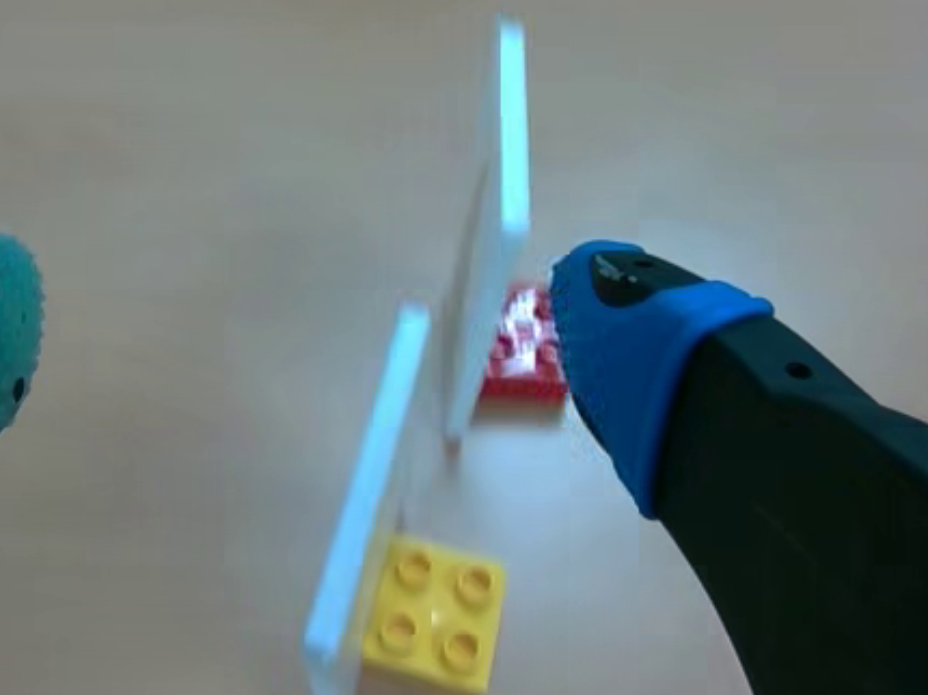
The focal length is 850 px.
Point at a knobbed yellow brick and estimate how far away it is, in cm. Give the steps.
Position in the image: (432, 611)
Edge pixels: (420, 681), (454, 552)
Apparent size = √((454 - 420)² + (681 - 552)²) = 133 px
Actual size ≈ 3.4 cm
Distance = focal length × actual size / apparent size = 850 × 3.4 / 133 = 21.7 cm
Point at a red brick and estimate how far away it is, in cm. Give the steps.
Position in the image: (525, 348)
Edge pixels: (522, 401), (537, 284)
Apparent size = √((537 - 522)² + (401 - 284)²) = 118 px
Actual size ≈ 4.1 cm
Distance = focal length × actual size / apparent size = 850 × 4.1 / 118 = 29.5 cm
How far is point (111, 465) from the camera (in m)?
0.267
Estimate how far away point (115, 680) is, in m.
0.231
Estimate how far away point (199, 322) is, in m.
0.296
